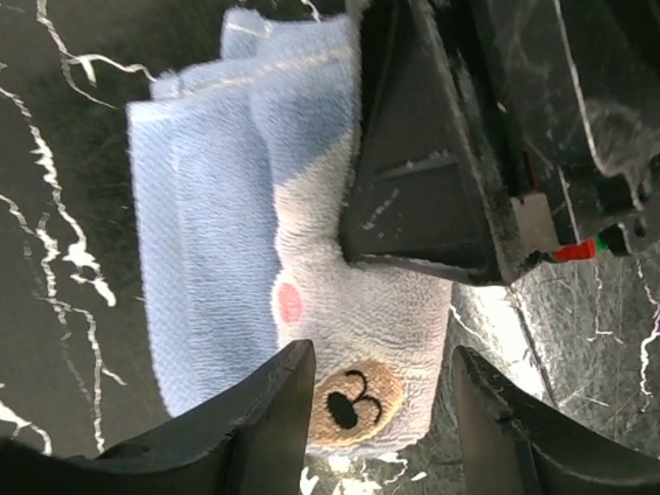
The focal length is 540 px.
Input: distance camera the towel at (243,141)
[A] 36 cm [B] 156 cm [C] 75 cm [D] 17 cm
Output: D
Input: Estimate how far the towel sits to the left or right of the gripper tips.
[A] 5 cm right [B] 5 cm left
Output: B
